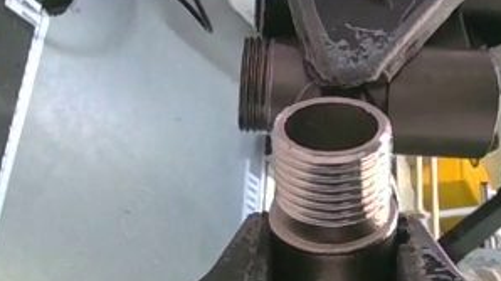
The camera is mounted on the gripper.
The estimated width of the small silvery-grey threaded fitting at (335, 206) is 0.8 in.
